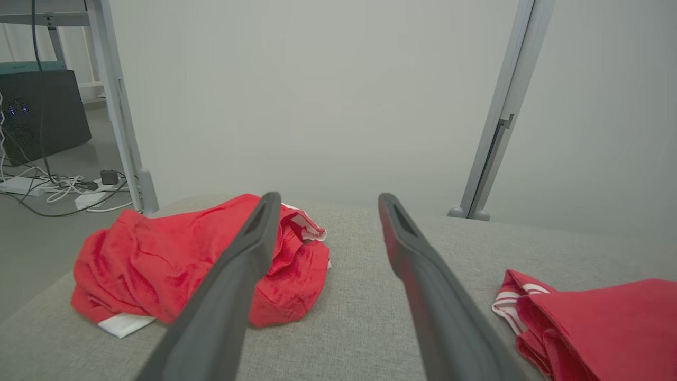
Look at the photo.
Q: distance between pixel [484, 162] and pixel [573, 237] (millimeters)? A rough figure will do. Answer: 299
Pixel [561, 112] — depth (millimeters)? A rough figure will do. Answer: 584
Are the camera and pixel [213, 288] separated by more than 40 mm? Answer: yes
